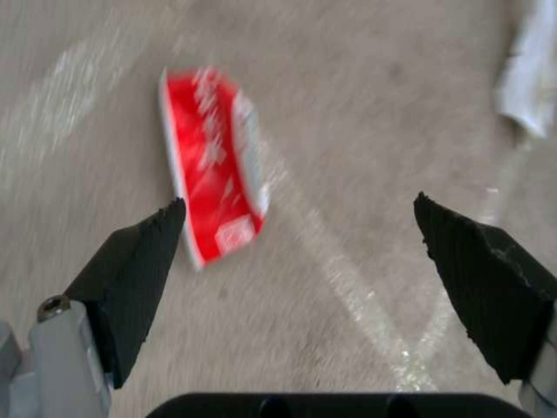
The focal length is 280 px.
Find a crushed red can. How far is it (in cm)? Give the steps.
Location: (209, 119)
Opposite edges: (171, 172), (258, 158)
Apparent size = sqrt((258 - 171)**2 + (172 - 158)**2) = 88 px
True size ~ 9.3 cm
Depth = focal length * true size / apparent size = 280 * 9.3 / 88 = 29.6 cm
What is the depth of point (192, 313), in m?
0.326
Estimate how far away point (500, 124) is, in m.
0.519
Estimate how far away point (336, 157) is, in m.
0.393
